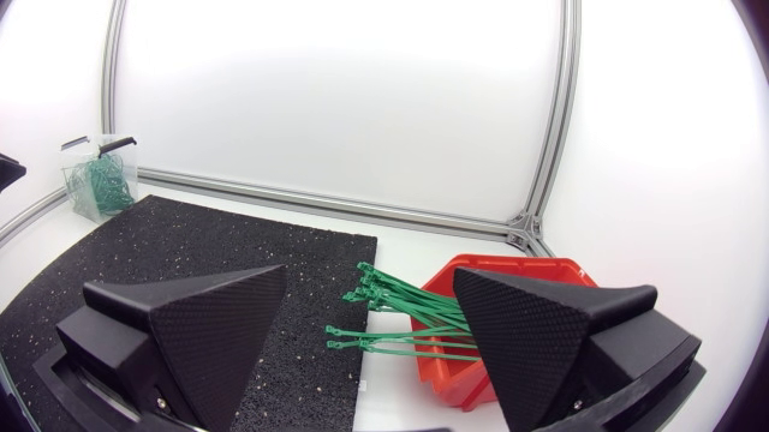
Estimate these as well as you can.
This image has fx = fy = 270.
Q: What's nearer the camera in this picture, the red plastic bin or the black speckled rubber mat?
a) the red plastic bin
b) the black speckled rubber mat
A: a) the red plastic bin
